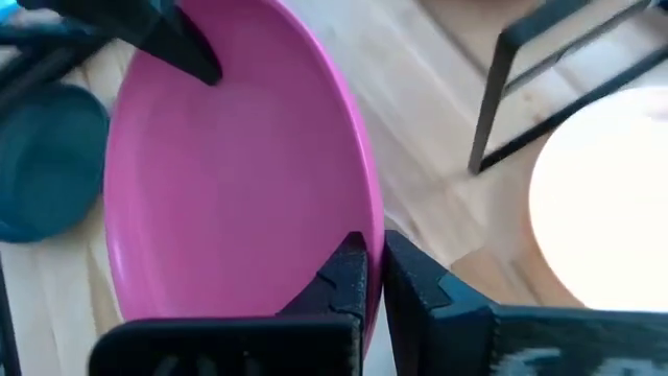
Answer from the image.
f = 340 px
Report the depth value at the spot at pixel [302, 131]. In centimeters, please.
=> 13.2
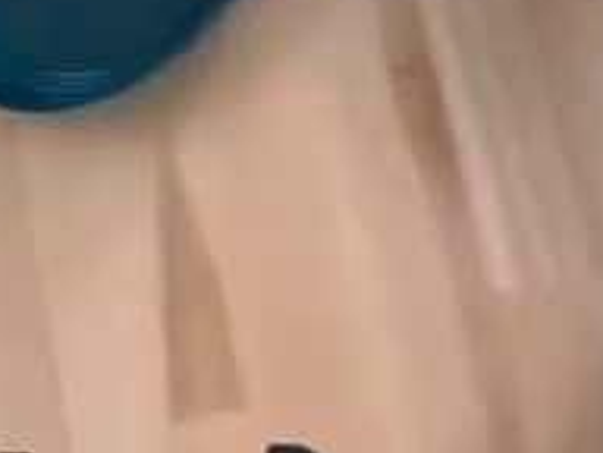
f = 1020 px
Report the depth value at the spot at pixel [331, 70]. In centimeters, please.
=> 38.3
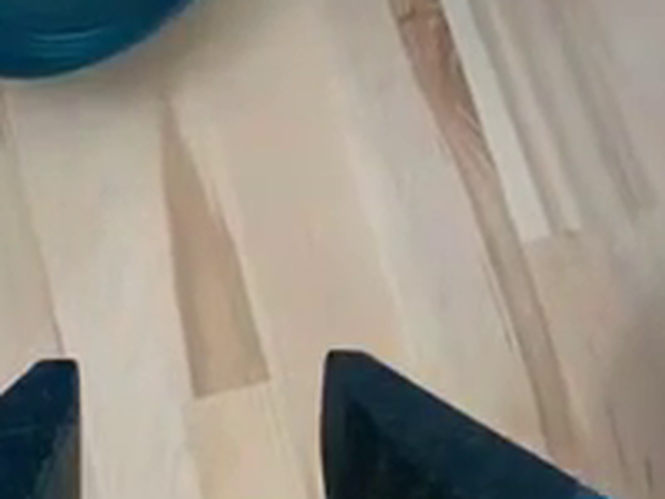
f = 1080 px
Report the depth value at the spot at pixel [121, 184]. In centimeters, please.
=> 40.7
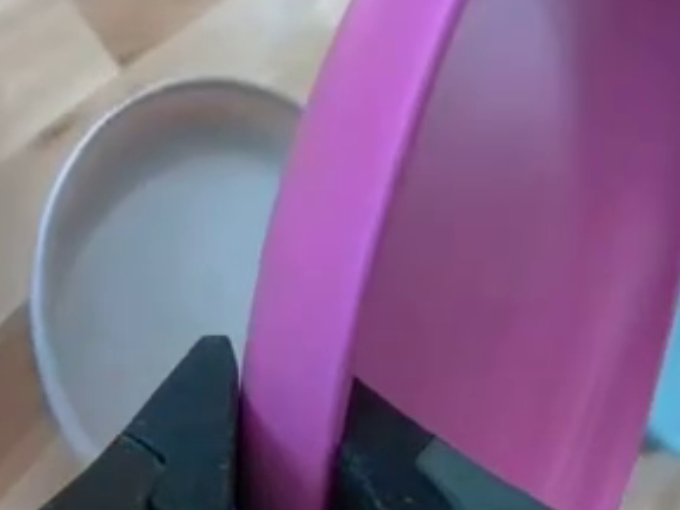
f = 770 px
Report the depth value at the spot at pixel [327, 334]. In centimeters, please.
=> 7.6
